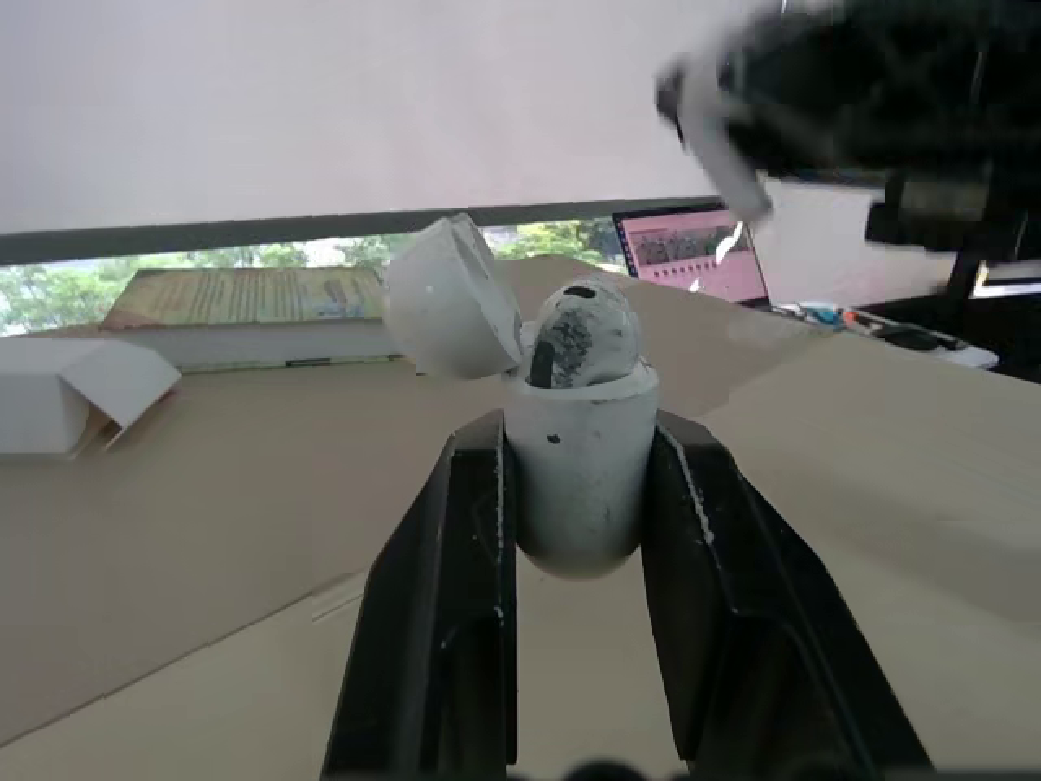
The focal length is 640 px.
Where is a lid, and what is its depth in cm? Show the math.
Position in the image: (449, 308)
Edges: (414, 239), (482, 376)
Size in the image = √((482 - 414)² + (376 - 239)²) = 153 px
True size ≈ 1.9 cm
Depth = focal length × true size / size in the image = 640 × 1.9 / 153 = 7.9 cm
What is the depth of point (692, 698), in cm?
6.7
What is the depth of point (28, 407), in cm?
29.6
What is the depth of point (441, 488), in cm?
7.5
